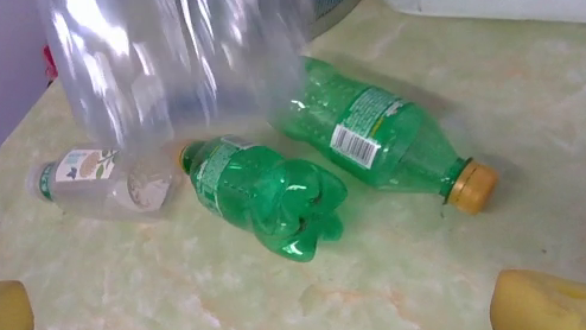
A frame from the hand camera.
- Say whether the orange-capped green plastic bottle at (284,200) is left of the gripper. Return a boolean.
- False
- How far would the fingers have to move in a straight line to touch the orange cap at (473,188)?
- 21.1 centimetres.
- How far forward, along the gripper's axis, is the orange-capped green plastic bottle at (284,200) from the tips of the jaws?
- 15.9 centimetres.
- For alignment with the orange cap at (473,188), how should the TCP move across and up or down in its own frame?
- 12.5 centimetres to the right, 7.4 centimetres down.
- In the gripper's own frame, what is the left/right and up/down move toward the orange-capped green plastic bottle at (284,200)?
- 1.7 centimetres to the right, 8.6 centimetres down.
